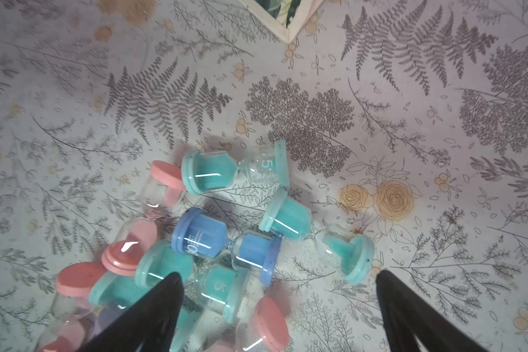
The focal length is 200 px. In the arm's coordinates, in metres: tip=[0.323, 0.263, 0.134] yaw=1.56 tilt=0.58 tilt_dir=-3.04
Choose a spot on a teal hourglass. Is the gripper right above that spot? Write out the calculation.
Teal hourglass: at (289, 219)
Where the gripper would land: (286, 241)
Gap right in the picture ≈ 0.004 m
Gap up in the picture ≈ 0.020 m
Picture right, in the arm's axes = (cos(yaw), sin(yaw)) = (cos(1.56), sin(1.56)) = (0.011, 1.000)
Picture up, in the arm's axes = (-sin(yaw), cos(yaw)) = (-1.000, 0.011)
Move = gap right · picture right + gap up · picture up = 0.004 · (0.011, 1.000) + 0.020 · (-1.000, 0.011) = (-0.020, 0.004) m
Goal = tip + move = (0.323, 0.263) + (-0.020, 0.004) = (0.303, 0.267) m
Distance to move = √((-0.020)² + 0.004²) = 0.02040 m
Lined up (within 0.02 m)? 0.02040 ≥ 0.02, so no
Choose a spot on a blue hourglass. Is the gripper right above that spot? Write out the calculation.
Blue hourglass: at (226, 241)
Where the gripper would land: (286, 241)
Gap right in the picture ≈ -0.061 m
Gap up in the picture ≈ -0.003 m
Picture right, in the arm's axes = (cos(yaw), sin(yaw)) = (cos(1.56), sin(1.56)) = (0.011, 1.000)
Picture up, in the arm's axes = (-sin(yaw), cos(yaw)) = (-1.000, 0.011)
Move = gap right · picture right + gap up · picture up = -0.061 · (0.011, 1.000) + (-0.003) · (-1.000, 0.011) = (0.002, -0.061) m
Goal = tip + move = (0.323, 0.263) + (0.002, -0.061) = (0.325, 0.202) m
Distance to move = √(0.002² + (-0.061)²) = 0.061 m
Lined up (within 0.02 m)? 0.061 ≥ 0.02, so no
